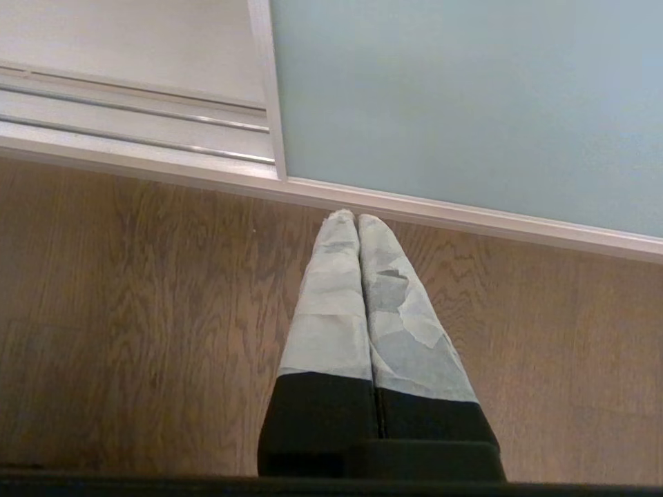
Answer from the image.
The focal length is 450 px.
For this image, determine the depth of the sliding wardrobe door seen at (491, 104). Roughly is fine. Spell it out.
thirteen inches
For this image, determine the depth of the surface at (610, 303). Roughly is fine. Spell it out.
twenty-five inches
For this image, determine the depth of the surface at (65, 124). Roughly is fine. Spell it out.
twenty-one inches
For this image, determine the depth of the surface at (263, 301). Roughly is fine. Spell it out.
twenty-three inches
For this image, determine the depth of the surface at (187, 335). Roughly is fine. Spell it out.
twenty-three inches
